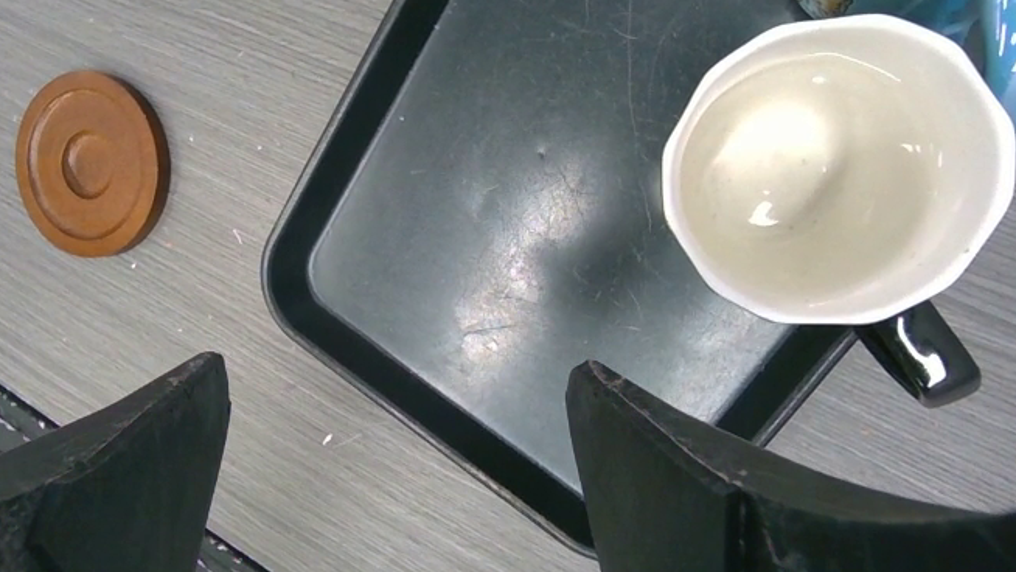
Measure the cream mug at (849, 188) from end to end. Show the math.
Physical size: about 8.3 cm
Opposite edges: (751, 41), (925, 301)
Size in pixels = sqrt((925 - 751)^2 + (301 - 41)^2) = 313 px
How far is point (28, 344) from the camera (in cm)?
44.5
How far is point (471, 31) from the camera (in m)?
0.32
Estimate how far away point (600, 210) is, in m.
0.31
